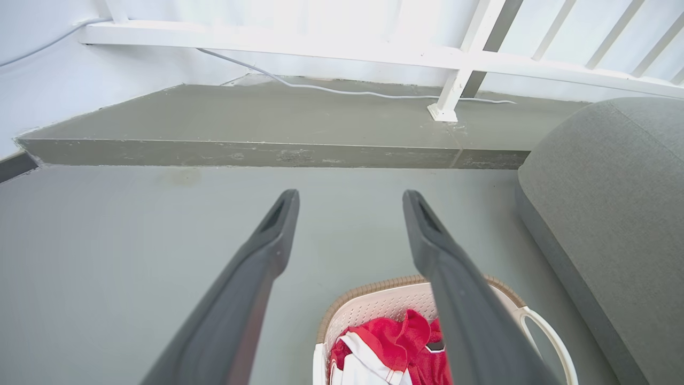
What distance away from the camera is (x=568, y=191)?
17.57 inches

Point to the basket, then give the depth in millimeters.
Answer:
[374,305], 359 millimeters

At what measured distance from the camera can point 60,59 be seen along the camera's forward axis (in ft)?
1.609

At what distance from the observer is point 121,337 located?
37.5 cm

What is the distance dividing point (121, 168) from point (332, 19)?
26.56 inches

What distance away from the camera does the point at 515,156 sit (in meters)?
0.711

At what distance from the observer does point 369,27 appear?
786mm

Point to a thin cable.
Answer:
(342, 92)

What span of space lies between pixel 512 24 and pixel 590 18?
9.95 inches

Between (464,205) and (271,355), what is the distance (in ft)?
1.706

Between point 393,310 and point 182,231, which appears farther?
point 182,231

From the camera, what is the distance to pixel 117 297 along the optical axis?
41.0cm

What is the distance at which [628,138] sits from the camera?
373 millimetres

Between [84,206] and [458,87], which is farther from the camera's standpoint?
[458,87]

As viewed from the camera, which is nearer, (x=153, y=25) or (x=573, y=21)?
(x=153, y=25)

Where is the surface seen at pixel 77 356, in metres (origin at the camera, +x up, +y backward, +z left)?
(-0.250, -0.349, 0.380)

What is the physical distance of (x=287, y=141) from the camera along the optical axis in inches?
23.86

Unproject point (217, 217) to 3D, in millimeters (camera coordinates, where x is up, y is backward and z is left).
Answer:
(-68, -533, 252)

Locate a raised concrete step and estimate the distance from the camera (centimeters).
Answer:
(267, 152), 60.9 centimeters

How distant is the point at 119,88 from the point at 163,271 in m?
0.471
